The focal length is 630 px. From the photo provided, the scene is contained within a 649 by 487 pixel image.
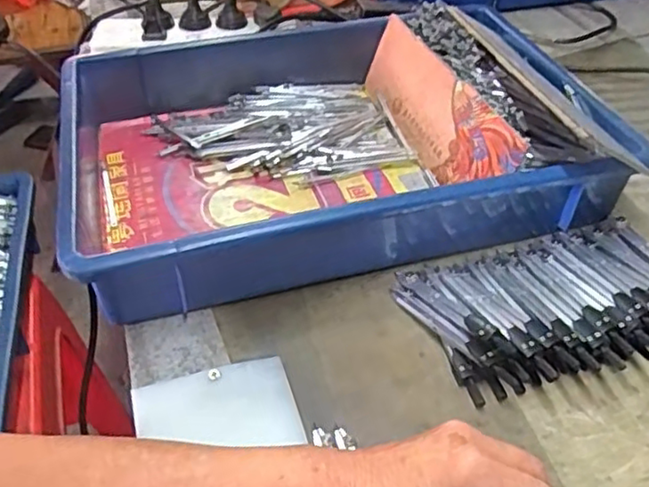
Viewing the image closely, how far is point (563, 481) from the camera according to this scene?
0.364 metres

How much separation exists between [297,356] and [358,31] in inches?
13.90

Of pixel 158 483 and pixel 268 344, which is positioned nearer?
pixel 158 483

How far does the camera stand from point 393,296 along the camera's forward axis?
0.458 m

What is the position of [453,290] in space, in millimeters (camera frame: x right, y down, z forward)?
(90, 33, 443)

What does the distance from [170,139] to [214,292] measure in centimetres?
19.6

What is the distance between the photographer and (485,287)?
443 mm

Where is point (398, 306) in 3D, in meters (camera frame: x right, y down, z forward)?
(0.053, 0.045, 0.453)

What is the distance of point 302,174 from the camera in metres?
0.549

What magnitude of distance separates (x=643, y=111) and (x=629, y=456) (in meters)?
0.385

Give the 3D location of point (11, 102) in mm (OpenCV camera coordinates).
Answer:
(-808, -364, 1638)

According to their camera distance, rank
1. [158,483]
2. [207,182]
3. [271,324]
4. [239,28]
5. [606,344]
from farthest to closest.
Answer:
[239,28] → [207,182] → [271,324] → [606,344] → [158,483]

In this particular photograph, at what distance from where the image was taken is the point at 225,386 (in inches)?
15.49

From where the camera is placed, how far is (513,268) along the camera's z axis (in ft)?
1.500

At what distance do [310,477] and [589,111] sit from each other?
374 mm

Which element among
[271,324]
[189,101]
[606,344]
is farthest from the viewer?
[189,101]

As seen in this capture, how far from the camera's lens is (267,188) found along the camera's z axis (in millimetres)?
543

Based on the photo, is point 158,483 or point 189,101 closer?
point 158,483

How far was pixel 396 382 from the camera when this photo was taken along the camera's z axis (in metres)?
0.411

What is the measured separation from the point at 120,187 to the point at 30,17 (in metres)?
0.616

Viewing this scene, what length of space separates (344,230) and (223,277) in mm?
87

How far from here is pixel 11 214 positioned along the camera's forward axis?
684 millimetres
